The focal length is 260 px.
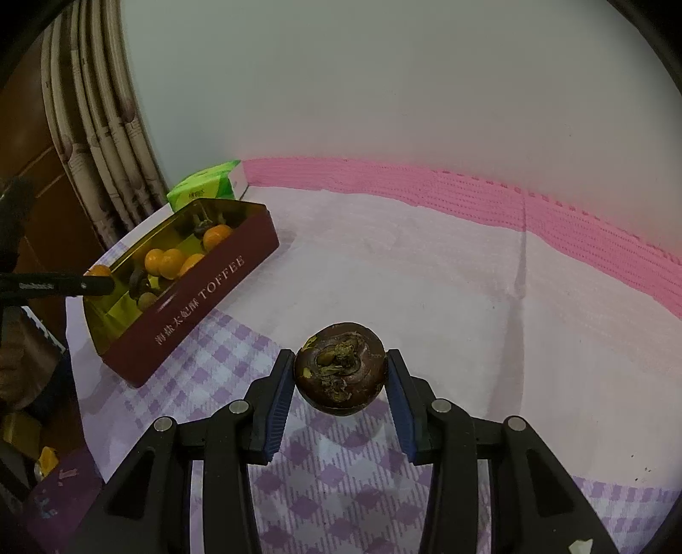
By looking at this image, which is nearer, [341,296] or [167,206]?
[341,296]

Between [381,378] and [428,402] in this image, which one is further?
[381,378]

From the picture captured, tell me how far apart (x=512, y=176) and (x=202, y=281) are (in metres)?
0.465

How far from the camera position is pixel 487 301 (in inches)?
7.87

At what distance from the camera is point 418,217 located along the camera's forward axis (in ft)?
0.994

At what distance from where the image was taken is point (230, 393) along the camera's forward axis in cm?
17.1

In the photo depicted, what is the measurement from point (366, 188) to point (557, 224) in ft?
0.974

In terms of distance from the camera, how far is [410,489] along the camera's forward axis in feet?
0.376

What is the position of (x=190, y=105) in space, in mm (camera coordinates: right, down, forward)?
(-472, -586, 578)

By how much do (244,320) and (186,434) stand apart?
0.162 meters

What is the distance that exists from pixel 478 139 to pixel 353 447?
0.444 metres

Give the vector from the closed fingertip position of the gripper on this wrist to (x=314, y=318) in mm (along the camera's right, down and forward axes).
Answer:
(-22, -13, 85)

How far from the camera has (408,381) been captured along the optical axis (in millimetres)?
88

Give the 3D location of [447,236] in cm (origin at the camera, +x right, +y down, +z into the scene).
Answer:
(12.0, -6.0, 27.0)

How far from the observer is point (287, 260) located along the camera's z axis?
27.4cm

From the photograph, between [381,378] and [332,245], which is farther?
[332,245]

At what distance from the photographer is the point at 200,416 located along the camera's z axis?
0.516ft

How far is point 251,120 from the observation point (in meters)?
0.530

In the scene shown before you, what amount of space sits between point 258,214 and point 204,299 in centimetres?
10.3

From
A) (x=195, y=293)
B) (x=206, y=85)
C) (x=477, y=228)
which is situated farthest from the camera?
(x=206, y=85)

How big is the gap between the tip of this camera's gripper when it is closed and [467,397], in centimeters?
9.4

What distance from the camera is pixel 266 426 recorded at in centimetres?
6.9

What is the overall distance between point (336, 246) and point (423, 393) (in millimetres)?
218

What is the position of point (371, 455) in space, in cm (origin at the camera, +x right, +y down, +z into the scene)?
(1.9, 9.9, 13.4)

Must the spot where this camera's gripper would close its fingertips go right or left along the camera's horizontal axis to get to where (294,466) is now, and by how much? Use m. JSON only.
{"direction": "left", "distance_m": 0.028}

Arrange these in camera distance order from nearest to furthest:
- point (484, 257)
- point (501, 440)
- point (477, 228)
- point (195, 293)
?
1. point (501, 440)
2. point (195, 293)
3. point (484, 257)
4. point (477, 228)

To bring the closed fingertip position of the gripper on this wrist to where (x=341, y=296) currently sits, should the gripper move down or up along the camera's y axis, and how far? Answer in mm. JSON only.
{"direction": "up", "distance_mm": 31}
